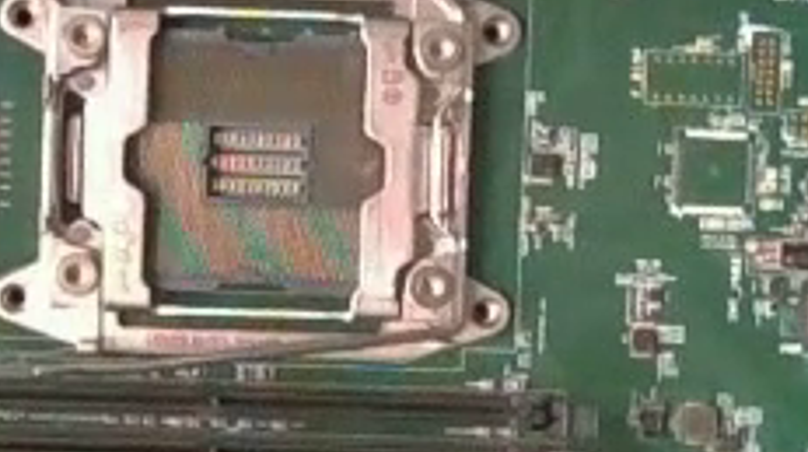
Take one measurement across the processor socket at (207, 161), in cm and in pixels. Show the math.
True size ≈ 8.4 cm
Opposite edges: (44, 156), (467, 171)
Size in pixels = √((467 - 44)² + (171 - 156)²) = 423 px
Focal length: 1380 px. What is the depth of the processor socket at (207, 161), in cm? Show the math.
Depth = focal length · true size / size in pixels = 1380 · 8.4 / 423 = 27.4 cm
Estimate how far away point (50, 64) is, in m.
0.271
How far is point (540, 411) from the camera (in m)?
0.269
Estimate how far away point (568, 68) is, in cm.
27.8
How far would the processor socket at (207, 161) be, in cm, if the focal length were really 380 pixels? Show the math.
Depth = focal length · true size / size in pixels = 380 · 8.4 / 423 = 7.5 cm
